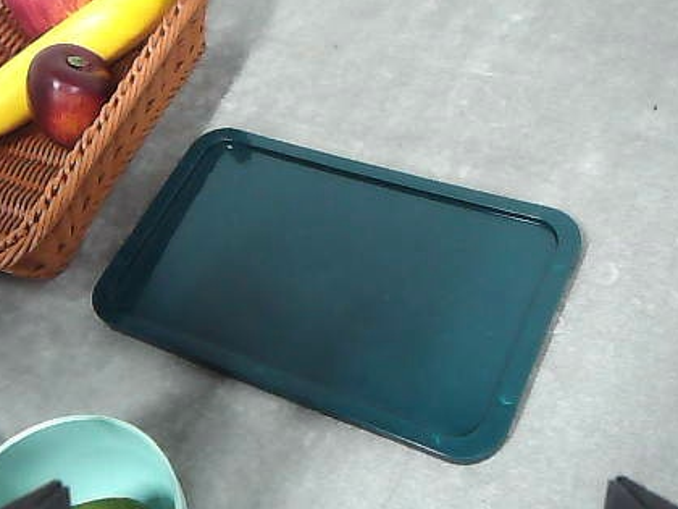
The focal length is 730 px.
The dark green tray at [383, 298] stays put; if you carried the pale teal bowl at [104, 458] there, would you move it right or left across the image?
Right
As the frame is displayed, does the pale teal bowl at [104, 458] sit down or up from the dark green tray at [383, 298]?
Down
